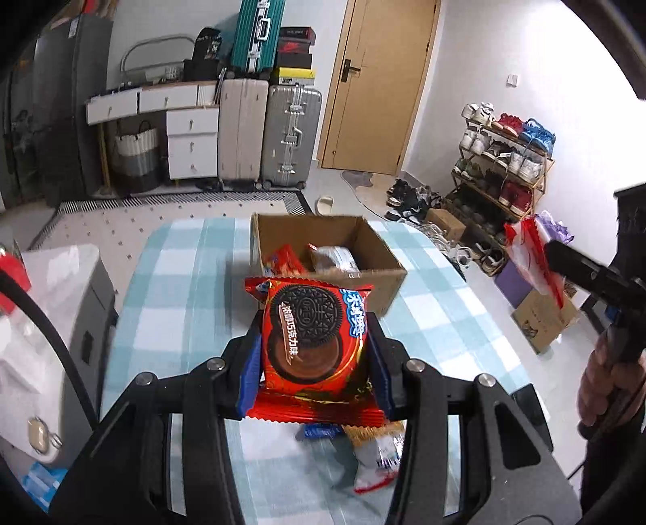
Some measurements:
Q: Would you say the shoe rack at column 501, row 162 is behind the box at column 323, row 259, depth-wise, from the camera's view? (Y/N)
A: Y
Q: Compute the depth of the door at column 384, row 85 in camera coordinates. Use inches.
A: about 78 in
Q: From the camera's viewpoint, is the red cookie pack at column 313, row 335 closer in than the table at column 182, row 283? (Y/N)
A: Y
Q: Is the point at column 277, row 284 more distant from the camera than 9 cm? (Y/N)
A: Y
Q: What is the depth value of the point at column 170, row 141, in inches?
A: about 53 in
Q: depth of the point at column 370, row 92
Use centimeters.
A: about 201 cm
